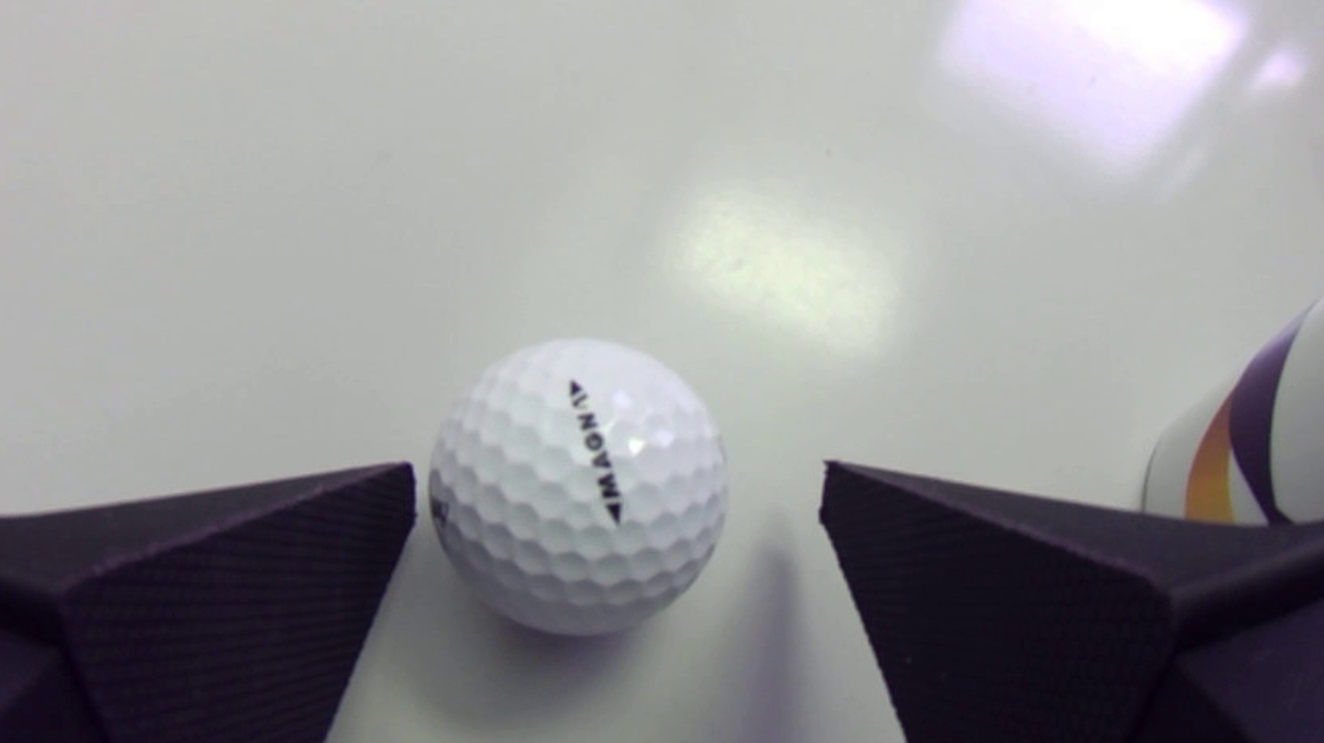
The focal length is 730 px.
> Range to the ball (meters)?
0.085
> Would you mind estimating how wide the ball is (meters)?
0.040
